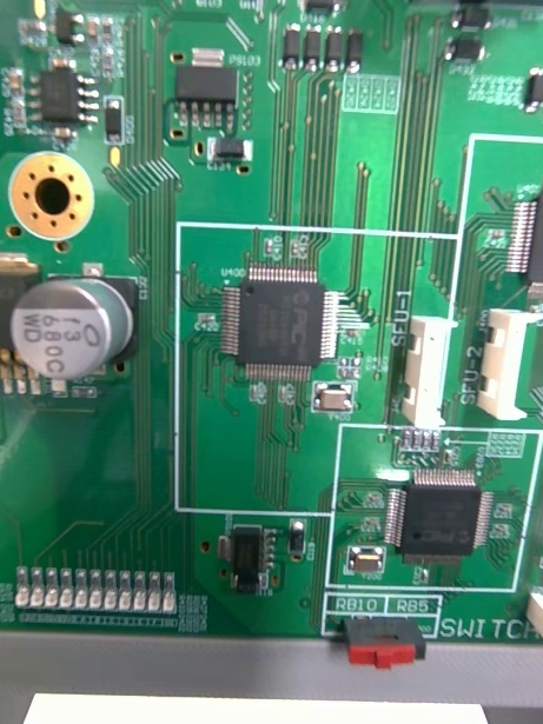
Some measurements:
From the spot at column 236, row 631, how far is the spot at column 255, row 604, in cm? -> It's about 0.5 cm.
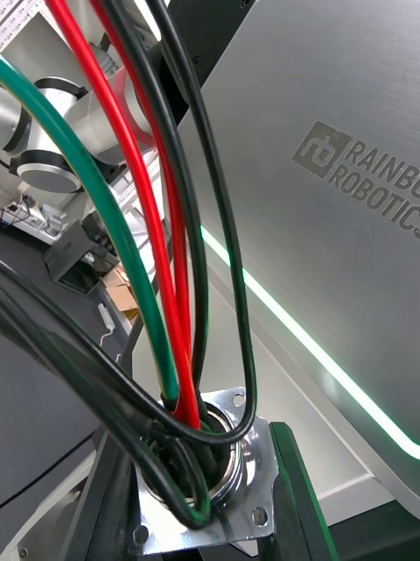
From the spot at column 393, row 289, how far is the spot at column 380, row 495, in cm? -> It's about 6.7 cm.
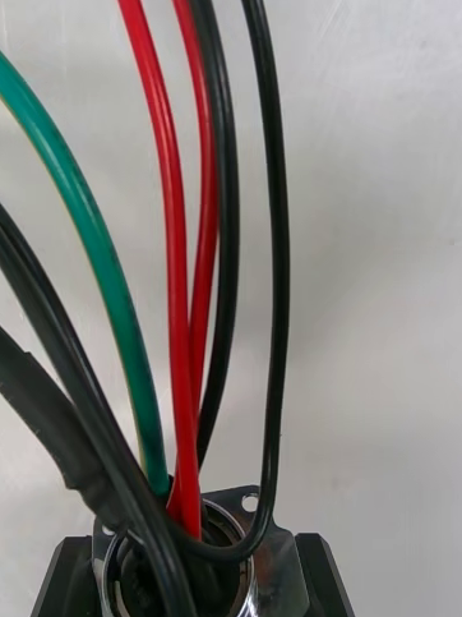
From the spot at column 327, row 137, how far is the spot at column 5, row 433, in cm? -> It's about 10.9 cm.
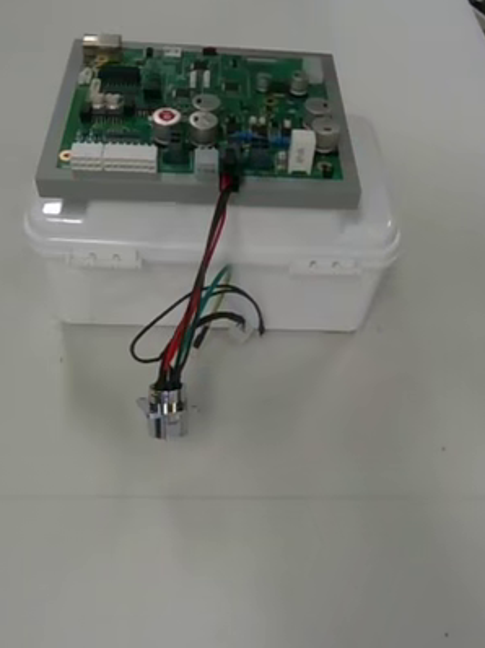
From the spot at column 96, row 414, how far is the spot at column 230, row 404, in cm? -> It's about 9.5 cm.
